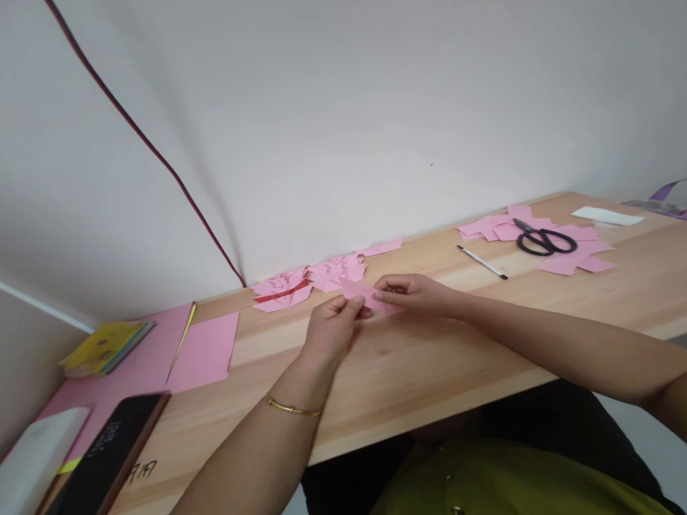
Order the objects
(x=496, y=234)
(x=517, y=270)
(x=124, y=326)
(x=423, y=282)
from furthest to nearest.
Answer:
(x=124, y=326), (x=496, y=234), (x=517, y=270), (x=423, y=282)

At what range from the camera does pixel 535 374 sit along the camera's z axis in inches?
9.91

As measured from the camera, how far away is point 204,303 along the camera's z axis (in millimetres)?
545

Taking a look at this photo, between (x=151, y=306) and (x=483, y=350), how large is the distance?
67.6 centimetres

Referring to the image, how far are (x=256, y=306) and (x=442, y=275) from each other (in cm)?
38.0

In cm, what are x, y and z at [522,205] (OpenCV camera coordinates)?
(43.9, -16.9, 52.2)

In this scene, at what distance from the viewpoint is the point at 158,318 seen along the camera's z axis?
0.541m

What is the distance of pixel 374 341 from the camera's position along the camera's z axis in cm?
34.4

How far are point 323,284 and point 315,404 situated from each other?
256mm

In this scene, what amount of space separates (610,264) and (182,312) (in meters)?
0.830

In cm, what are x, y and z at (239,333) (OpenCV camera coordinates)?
(-19.2, 18.9, 44.1)

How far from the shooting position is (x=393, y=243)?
1.716 ft

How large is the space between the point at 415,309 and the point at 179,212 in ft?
1.748

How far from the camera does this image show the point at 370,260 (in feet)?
1.656

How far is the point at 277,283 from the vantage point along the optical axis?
1.646ft

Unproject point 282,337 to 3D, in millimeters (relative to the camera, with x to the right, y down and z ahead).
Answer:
(-104, 183, 402)

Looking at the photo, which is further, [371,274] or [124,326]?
[124,326]

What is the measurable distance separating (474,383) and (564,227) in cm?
43.1

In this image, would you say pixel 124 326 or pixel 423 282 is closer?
pixel 423 282

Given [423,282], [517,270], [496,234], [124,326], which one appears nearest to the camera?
[423,282]

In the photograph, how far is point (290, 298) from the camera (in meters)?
0.460

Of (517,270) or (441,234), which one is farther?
(441,234)

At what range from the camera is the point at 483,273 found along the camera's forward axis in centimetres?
39.1
